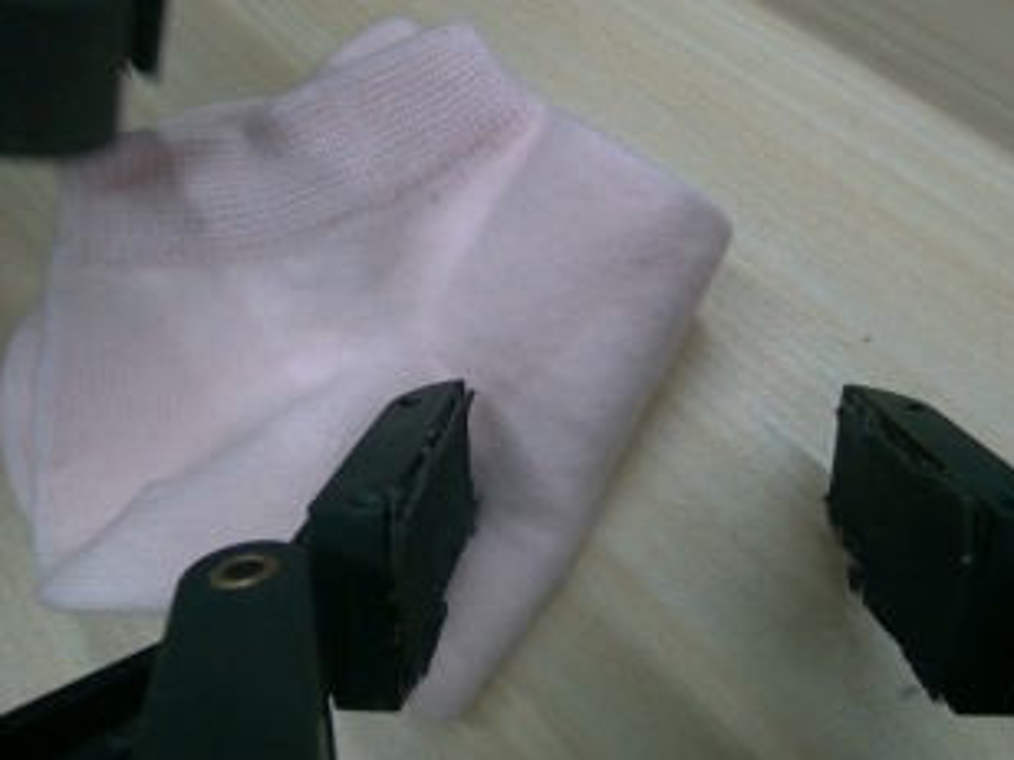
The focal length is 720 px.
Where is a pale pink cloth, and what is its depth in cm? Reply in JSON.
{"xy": [367, 238], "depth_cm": 11.7}
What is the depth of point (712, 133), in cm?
13.9
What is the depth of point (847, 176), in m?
0.13
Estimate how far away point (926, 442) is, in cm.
7.4
